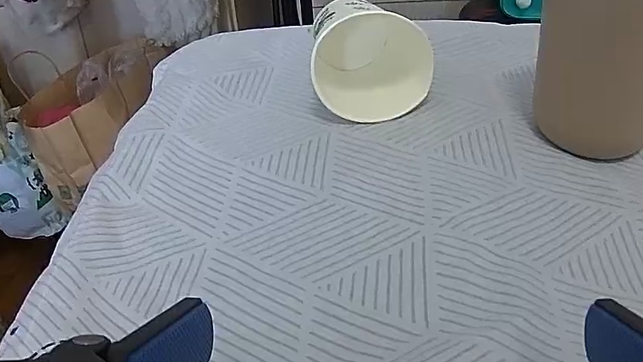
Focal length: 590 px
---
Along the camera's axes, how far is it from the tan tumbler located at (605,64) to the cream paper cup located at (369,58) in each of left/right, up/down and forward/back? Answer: left by 12.2cm, up by 1.2cm, forward by 6.0cm
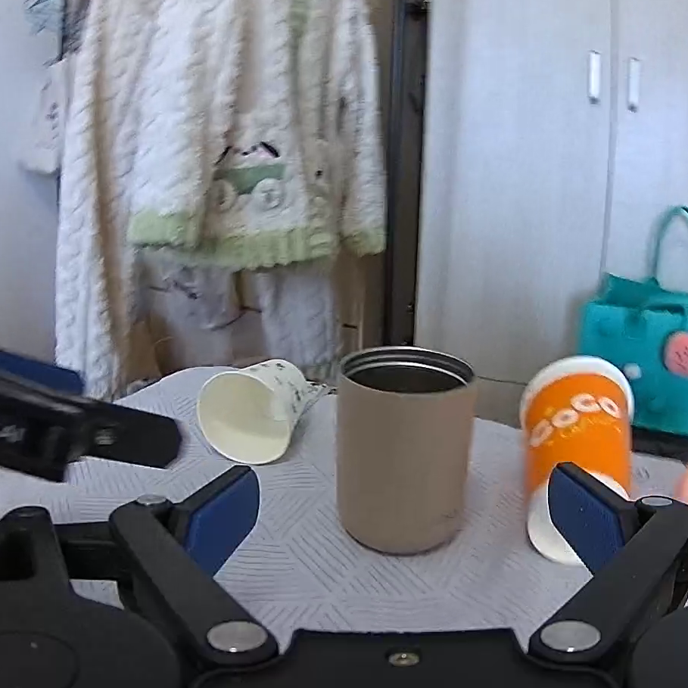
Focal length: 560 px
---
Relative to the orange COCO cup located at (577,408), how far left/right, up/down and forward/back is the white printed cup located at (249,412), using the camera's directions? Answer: left by 22.0cm, down by 0.8cm, forward by 4.9cm
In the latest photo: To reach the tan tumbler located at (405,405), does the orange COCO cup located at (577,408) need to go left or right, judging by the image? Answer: left
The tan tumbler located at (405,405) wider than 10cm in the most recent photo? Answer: no
